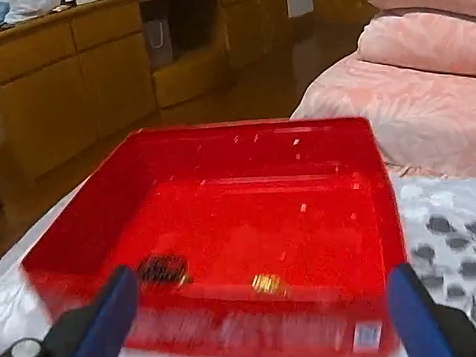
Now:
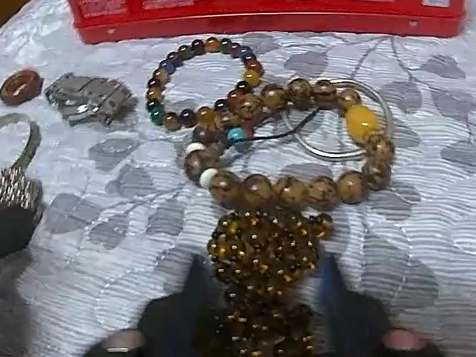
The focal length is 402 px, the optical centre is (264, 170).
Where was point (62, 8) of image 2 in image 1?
hidden
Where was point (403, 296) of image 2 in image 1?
out of view
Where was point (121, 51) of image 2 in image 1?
out of view
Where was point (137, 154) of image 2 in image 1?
out of view
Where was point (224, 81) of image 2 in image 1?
out of view
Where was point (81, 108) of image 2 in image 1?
out of view
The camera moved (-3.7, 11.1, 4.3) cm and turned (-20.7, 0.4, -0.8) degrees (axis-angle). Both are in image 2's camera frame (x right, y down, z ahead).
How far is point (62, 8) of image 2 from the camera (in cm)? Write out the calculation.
In image 1: hidden, so can't triangulate
Estimated depth: about 28.5 cm
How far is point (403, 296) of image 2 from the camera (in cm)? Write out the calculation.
In image 1: out of view, so can't triangulate
Estimated depth: about 11.6 cm
